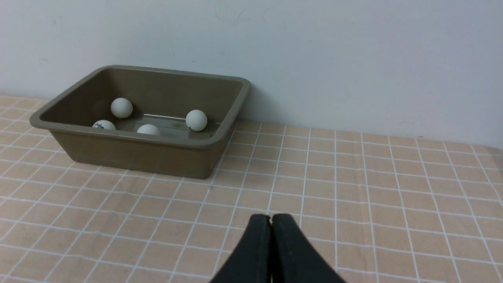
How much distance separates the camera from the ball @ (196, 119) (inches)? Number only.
26.1
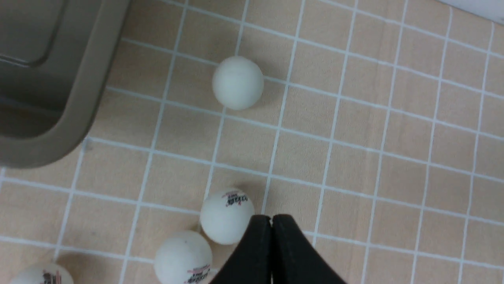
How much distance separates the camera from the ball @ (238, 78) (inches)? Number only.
10.2
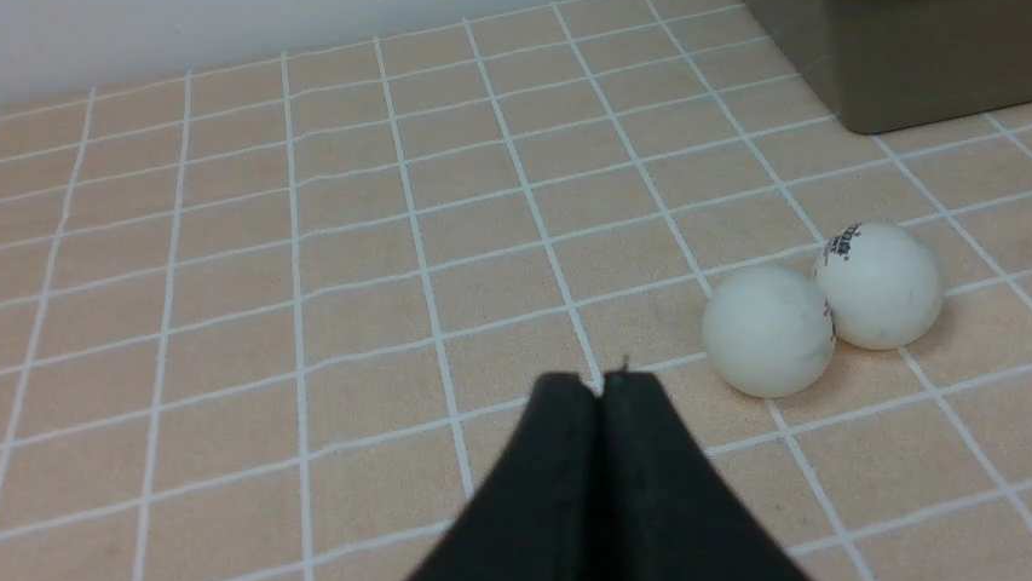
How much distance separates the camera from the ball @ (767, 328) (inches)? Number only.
12.4
